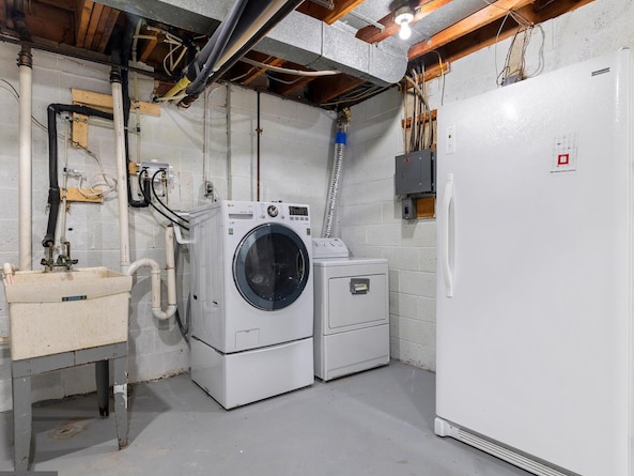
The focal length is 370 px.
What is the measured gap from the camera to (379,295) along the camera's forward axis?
3.03 meters

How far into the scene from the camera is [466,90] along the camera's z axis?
2.77 metres

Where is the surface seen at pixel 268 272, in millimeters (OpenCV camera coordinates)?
(-330, 235, 2507)

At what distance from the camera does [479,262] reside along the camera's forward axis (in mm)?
1763

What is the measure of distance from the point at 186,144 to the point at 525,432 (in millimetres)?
2888

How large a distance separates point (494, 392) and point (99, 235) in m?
2.63

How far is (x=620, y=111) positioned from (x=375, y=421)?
1.91 m

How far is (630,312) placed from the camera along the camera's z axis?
4.52 feet

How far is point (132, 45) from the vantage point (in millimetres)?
2630

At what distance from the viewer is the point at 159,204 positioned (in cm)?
281

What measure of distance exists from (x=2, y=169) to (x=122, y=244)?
0.82 meters

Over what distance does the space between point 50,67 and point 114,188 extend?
2.81ft

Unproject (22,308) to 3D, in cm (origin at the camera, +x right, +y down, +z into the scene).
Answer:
(-133, 32, 164)

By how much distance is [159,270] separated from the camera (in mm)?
2672

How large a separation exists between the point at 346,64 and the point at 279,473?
2411 millimetres

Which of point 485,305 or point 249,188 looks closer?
point 485,305

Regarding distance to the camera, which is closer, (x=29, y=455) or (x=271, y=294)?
(x=29, y=455)

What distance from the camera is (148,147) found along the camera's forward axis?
2.79 m

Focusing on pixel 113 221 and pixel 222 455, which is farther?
pixel 113 221

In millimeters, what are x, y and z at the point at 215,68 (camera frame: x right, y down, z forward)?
(-562, -934, 2035)

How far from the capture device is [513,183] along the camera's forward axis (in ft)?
5.42

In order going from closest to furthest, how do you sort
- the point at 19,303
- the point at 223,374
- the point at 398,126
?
the point at 19,303 → the point at 223,374 → the point at 398,126

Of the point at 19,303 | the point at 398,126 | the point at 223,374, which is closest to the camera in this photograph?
the point at 19,303
